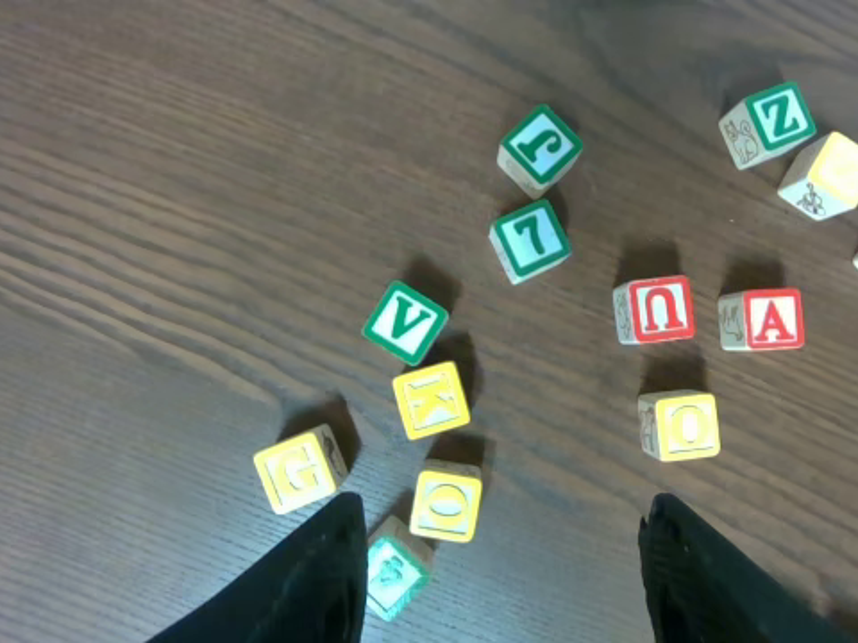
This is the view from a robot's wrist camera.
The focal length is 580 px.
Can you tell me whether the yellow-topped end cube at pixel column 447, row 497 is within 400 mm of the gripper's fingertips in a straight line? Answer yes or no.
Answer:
yes
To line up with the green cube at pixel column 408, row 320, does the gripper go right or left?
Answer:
left
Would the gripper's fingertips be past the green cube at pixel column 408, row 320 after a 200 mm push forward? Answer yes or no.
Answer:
yes
